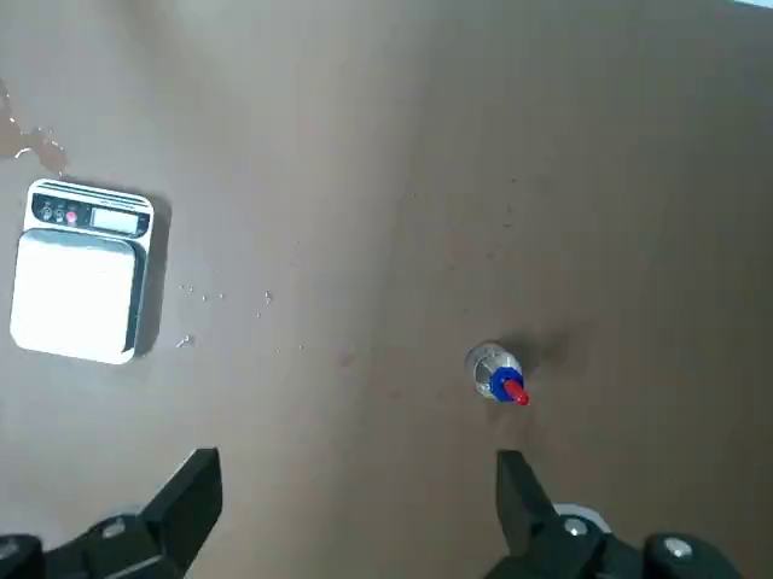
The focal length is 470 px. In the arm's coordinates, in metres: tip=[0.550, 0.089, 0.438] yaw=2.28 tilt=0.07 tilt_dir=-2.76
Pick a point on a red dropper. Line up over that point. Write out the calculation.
Red dropper: at (513, 389)
Where the gripper would land: (375, 316)
Error right in the picture ≈ 0.142 m
Error up in the picture ≈ -0.064 m
Picture right, in the arm's axes = (cos(yaw), sin(yaw)) = (cos(2.28), sin(2.28)) = (-0.651, 0.759)
Picture up, in the arm's axes = (-sin(yaw), cos(yaw)) = (-0.759, -0.651)
Move = error right × picture right + error up × picture up = 0.142 × (-0.651, 0.759) + (-0.064) × (-0.759, -0.651) = (-0.044, 0.149) m
Goal = tip + move = (0.550, 0.089) + (-0.044, 0.149) = (0.506, 0.238) m
Distance to move = √((-0.044)² + 0.149²) = 0.155 m
Already lined up (within 0.02 m)? 0.155 ≥ 0.02, so no
